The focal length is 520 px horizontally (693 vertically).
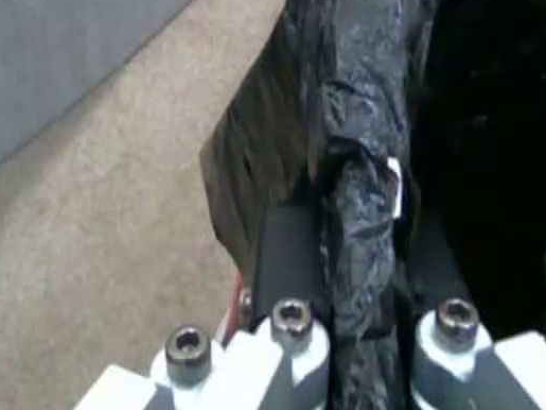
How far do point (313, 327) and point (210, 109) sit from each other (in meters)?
0.525

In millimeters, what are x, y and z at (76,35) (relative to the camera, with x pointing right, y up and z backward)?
(-195, 128, -522)

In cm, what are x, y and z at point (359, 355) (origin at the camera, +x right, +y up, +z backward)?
(1.5, -2.0, -9.0)

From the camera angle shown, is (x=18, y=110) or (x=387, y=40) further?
(x=18, y=110)

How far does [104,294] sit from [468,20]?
0.386 metres

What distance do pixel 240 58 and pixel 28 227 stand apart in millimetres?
289

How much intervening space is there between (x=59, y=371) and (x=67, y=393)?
0.055ft

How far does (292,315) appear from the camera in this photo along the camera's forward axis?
9.3 cm

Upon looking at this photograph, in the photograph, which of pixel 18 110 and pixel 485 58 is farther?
pixel 18 110

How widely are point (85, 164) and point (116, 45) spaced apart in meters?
0.110

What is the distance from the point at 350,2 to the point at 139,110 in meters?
0.502

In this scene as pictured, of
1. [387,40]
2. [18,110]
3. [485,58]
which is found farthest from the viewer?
[18,110]

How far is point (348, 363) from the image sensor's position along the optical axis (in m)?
0.090

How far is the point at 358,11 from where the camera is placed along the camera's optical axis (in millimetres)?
111

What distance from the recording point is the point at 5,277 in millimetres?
470

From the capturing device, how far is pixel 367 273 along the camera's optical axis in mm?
96

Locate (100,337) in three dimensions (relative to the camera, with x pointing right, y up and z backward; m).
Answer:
(-0.150, -0.086, -0.457)

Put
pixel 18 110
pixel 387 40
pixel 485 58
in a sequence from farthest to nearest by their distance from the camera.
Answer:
pixel 18 110 → pixel 485 58 → pixel 387 40

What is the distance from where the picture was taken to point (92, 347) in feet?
1.483

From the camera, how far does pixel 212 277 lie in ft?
1.640

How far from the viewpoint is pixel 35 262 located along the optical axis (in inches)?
18.95

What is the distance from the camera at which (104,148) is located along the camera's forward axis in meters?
0.553
